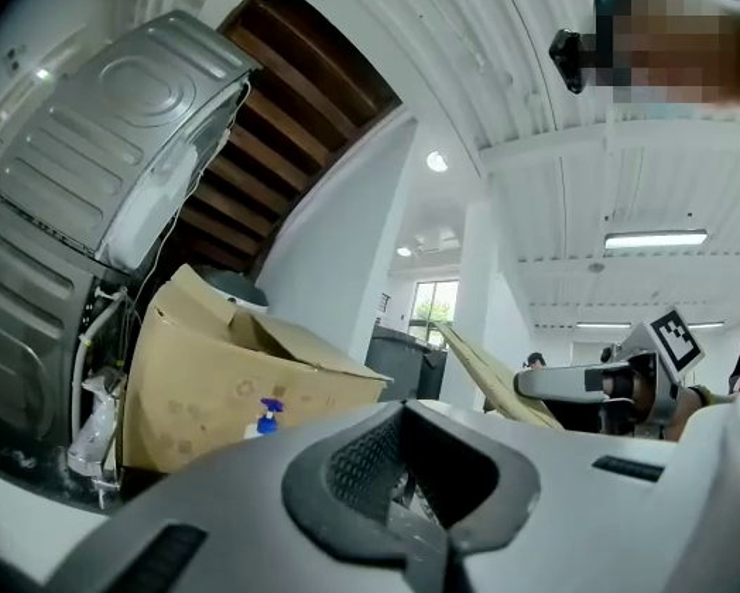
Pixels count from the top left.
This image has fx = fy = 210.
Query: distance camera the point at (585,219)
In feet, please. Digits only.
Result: 5
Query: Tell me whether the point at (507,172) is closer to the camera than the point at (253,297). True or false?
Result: False
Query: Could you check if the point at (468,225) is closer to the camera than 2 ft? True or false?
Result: False
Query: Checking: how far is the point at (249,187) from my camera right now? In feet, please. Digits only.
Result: 5
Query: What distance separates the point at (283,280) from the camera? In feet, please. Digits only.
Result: 5
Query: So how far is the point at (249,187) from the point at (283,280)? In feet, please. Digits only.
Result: 3
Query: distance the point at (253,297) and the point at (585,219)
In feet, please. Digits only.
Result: 10
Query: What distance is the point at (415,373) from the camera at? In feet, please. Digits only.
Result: 4
